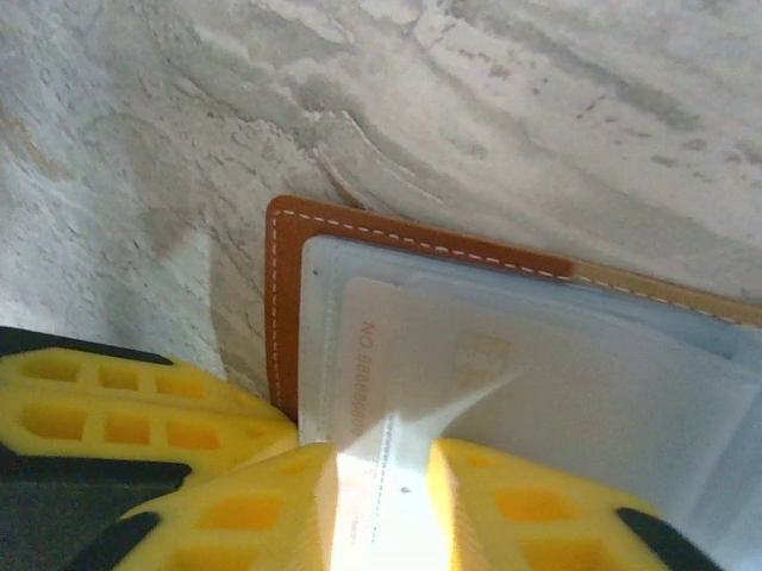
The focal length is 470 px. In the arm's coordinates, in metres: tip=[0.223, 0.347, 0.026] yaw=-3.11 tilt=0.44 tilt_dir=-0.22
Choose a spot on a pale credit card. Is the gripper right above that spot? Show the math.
Pale credit card: pixel (393, 345)
Spot straight below the gripper: (395, 450)
Gap right in the image ≈ 0.001 m
Gap up in the image ≈ 0.024 m
Image right, in the arm's axes = (cos(yaw), sin(yaw)) = (cos(-3.11), sin(-3.11)) = (-1.000, -0.032)
Image up, in the arm's axes = (-sin(yaw), cos(yaw)) = (0.032, -1.000)
Move = gap right · image right + gap up · image up = 0.001 · (-1.000, -0.032) + 0.024 · (0.032, -1.000) = (0.000, -0.024) m
New position = tip + move = (0.223, 0.347) + (0.000, -0.024) = (0.223, 0.323) m
Length of the move = √(0.000² + (-0.024)²) = 0.024 m
Lined up (within 0.02 m)? 0.024 ≥ 0.02, so no
